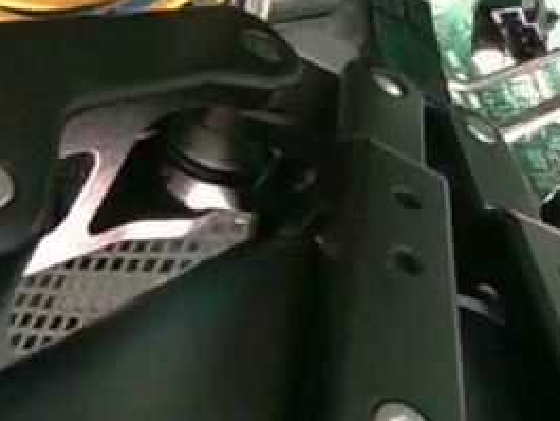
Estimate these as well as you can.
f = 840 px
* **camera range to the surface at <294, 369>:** 8 centimeters
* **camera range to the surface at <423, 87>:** 14 centimeters
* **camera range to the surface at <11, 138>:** 8 centimeters
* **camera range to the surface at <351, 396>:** 7 centimeters
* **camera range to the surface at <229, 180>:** 11 centimeters
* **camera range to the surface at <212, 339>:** 7 centimeters
